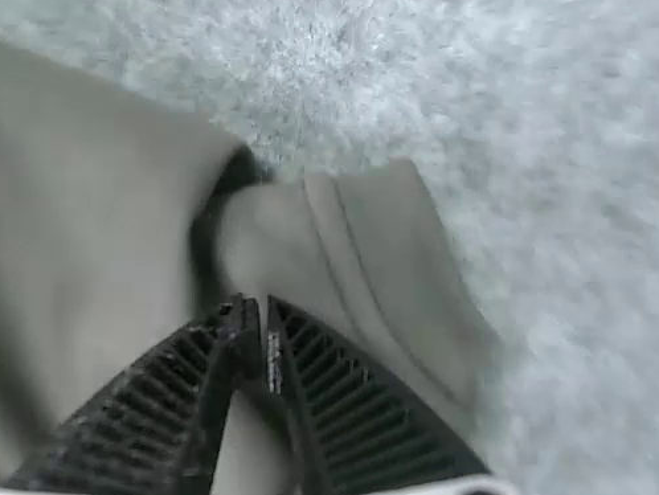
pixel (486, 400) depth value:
17.9 centimetres
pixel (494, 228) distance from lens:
16.6 centimetres
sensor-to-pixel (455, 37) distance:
15.2 centimetres
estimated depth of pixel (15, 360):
16.9 centimetres
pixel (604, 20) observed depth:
15.3 centimetres
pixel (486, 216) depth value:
16.5 centimetres
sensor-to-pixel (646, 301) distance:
17.3 centimetres
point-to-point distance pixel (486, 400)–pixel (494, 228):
5.2 centimetres
